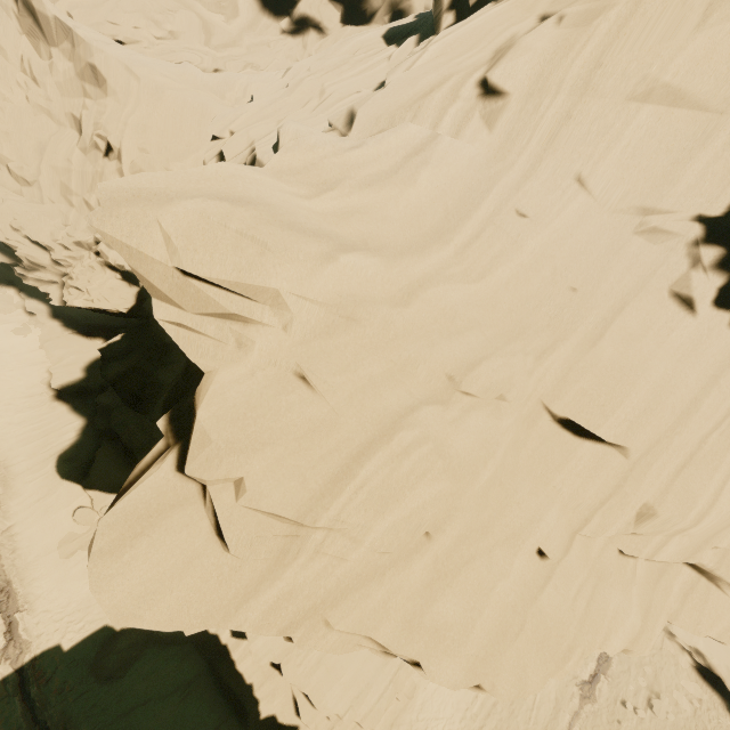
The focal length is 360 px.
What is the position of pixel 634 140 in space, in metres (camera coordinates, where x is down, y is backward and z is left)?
(-4.62, -7.52, -5.56)

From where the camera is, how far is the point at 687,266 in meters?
8.27

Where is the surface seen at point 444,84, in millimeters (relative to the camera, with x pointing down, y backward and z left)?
(-5760, -7508, -1631)

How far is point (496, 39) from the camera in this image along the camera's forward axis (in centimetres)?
817

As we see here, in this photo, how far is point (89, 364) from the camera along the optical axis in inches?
973

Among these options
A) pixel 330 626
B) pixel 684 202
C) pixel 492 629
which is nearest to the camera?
pixel 330 626

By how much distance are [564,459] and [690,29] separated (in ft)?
28.2

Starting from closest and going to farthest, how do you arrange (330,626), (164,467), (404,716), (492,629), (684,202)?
(164,467) < (330,626) < (492,629) < (684,202) < (404,716)

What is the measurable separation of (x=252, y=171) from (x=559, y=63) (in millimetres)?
6249

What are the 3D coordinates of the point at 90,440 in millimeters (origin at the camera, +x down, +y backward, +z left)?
(4517, -21734, 16335)

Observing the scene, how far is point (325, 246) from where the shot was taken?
215 inches

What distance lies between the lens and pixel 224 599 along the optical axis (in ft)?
17.1

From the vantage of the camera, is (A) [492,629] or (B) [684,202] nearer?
(A) [492,629]

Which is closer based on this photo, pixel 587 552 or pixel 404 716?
pixel 587 552

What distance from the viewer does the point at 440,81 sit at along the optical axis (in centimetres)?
757

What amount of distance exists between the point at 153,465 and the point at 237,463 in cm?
149

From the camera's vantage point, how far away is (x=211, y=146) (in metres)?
13.7

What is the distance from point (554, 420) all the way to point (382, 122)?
297 inches

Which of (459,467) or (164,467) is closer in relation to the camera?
(164,467)

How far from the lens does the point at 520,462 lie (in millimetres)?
7891

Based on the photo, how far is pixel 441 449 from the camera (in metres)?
6.08

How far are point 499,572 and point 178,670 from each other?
18770mm

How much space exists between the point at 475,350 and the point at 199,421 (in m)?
4.81
